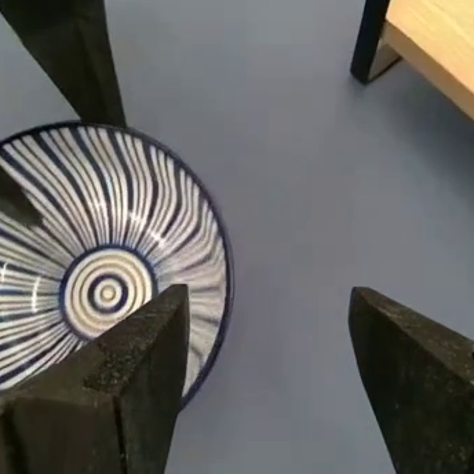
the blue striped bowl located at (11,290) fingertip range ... 0.135 meters
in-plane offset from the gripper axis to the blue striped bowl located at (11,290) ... left: 0.106 meters, down: 0.038 meters
